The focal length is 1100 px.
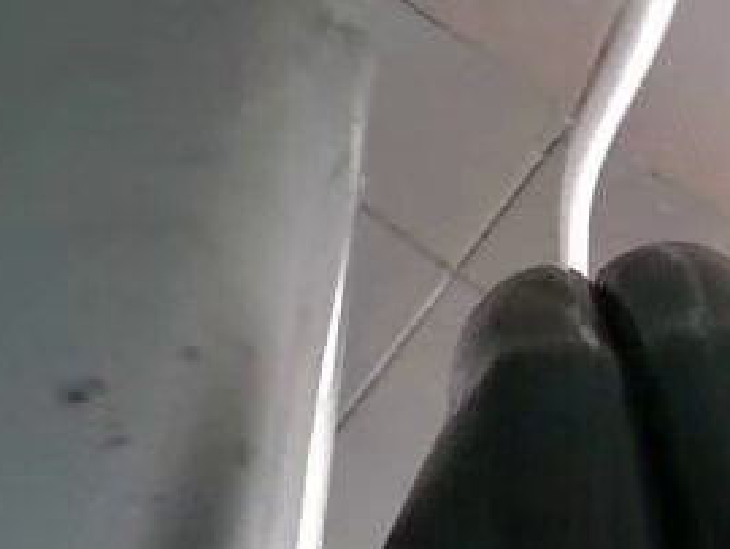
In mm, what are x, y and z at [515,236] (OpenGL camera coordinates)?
(64, 16, -464)

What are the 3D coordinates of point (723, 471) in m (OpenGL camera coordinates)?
(0.021, -0.011, -0.062)

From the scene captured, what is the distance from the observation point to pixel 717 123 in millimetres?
440

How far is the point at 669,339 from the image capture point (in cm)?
7.2

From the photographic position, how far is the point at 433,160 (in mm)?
464

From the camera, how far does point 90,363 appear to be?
0.10 meters

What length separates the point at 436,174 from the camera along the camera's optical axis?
0.46m

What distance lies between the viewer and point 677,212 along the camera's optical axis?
1.528 feet

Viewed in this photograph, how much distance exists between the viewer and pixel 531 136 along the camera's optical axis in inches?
18.43

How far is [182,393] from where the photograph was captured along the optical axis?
0.307ft

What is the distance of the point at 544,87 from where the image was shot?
47.2 centimetres
